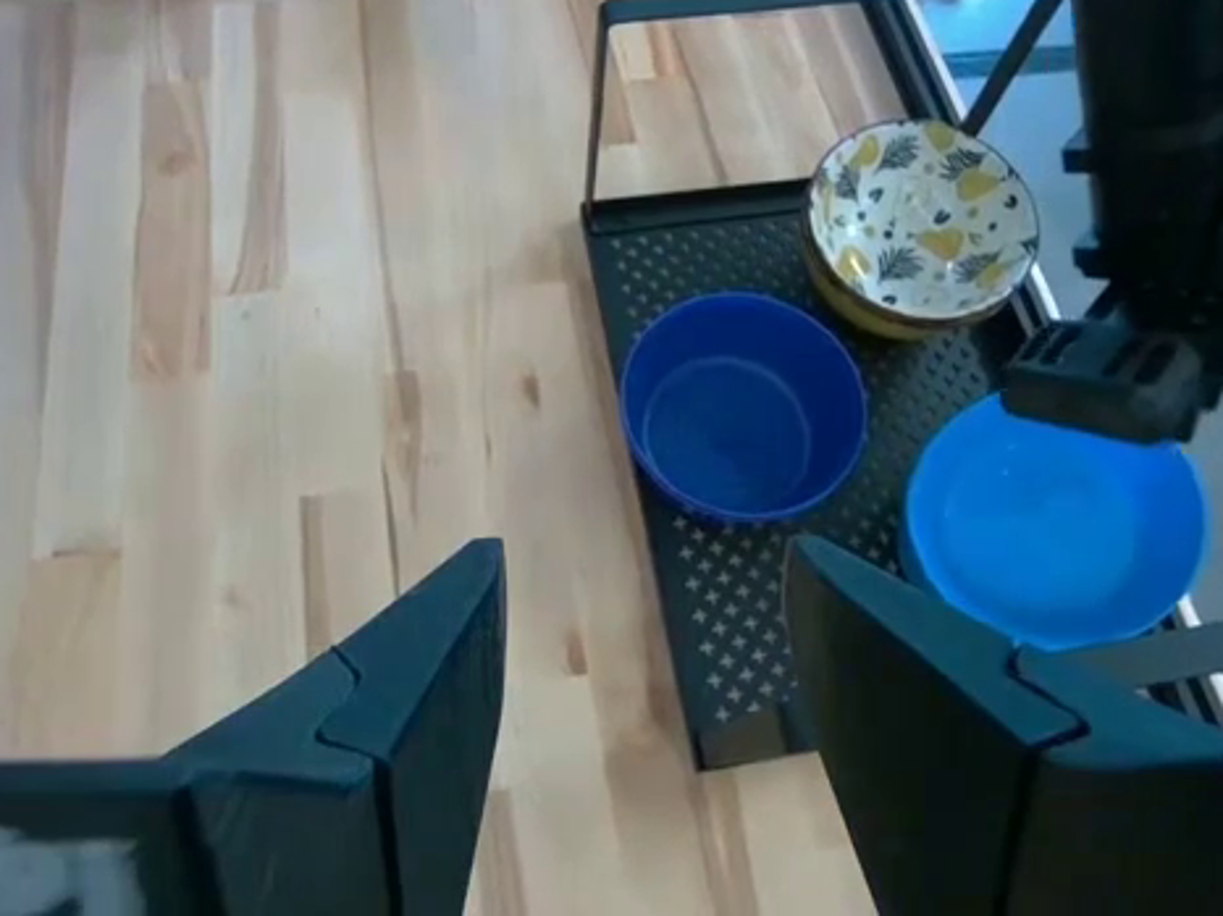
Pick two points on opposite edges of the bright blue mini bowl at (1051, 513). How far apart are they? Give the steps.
Physical size ≈ 13.1 cm
Opposite edges: (908, 492), (1196, 572)
Size in the image = √((1196 - 908)² + (572 - 492)²) = 299 px
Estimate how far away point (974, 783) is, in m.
0.067
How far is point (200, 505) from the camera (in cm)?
43.4
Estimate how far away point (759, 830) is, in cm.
38.5
